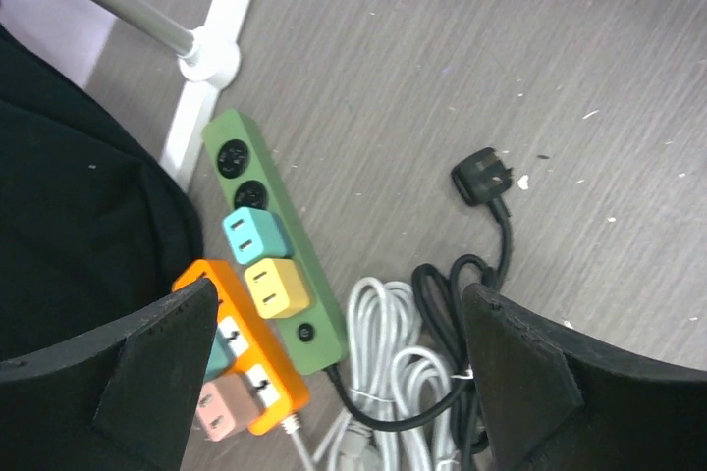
Which of these two is farther away from the gripper's fingertips: the orange strip at 264,373 or the teal plug at 256,236?
Answer: the orange strip
In the camera view, which horizontal direction from the gripper is the green power strip at 324,332 in?
Answer: left
is the pink plug at 223,410 sitting to the right of the fingers?
Answer: no
On the screen, which way vertically is the teal plug at 256,236 from the green power strip at 324,332? Up or down?
Answer: up
Ignoring horizontal offset, is the pink plug at 223,410 down or up from the teal plug at 256,236 in the frame?
Answer: down
